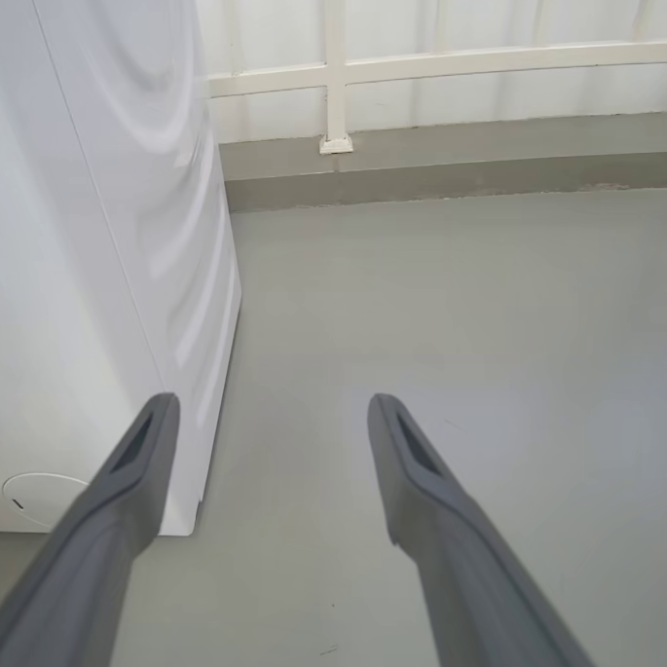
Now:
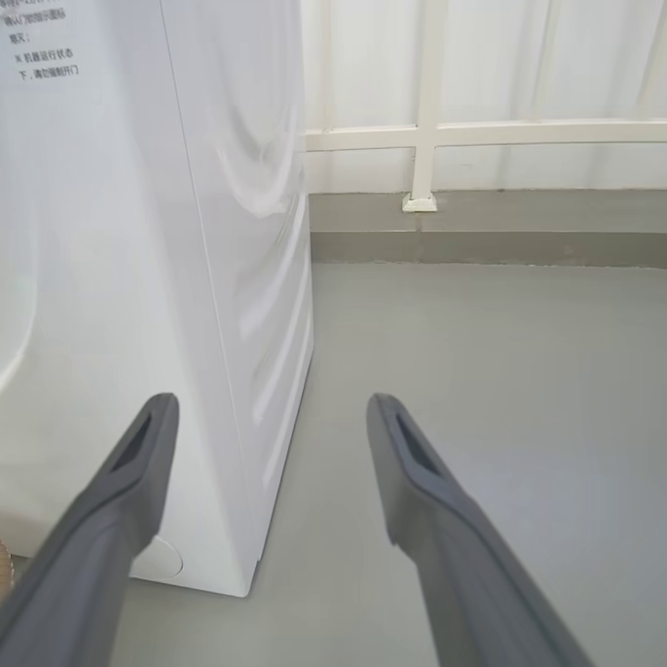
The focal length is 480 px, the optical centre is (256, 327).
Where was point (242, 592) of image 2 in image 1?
[186, 531]
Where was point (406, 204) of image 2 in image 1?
[323, 147]
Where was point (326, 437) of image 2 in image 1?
[259, 378]
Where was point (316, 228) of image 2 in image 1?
[232, 176]
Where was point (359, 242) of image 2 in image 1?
[281, 188]
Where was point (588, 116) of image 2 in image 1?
[490, 46]
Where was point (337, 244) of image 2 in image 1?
[256, 192]
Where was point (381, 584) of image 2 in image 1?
[318, 505]
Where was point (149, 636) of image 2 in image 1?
hidden
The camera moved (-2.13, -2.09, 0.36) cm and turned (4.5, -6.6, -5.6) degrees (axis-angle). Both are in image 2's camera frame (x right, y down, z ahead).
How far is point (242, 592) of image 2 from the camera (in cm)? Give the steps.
Same point in image 1: (186, 531)
Lens distortion: small
Without the rotation = (186, 531) rotated by (-4.5, 6.6, 5.6) degrees = (218, 569)
Parallax in x = 218 - 242 = -24 px
Pixels from centre = 218 - 256 = -38 px
Depth = (focal length * move right - pixels from centre * move ahead) / parallax = (480 * (-2.13) - (-38) * 0.36) / (-24) = (-1022.4 - (-13.68)) / (-24) = -1008.72 / (-24) = 42.0 cm
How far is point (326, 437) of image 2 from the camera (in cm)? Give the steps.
Same point in image 1: (259, 378)
Lens distortion: small
Without the rotation = (259, 378) rotated by (-4.5, 6.6, 5.6) degrees = (308, 420)
Parallax in x = 308 - 326 = -18 px
Pixels from centre = 308 - 256 = 52 px
Depth = (focal length * move right - pixels from centre * move ahead) / parallax = (480 * (-2.13) - 52 * 0.36) / (-18) = (-1022.4 - 18.72) / (-18) = -1041.12 / (-18) = 57.8 cm
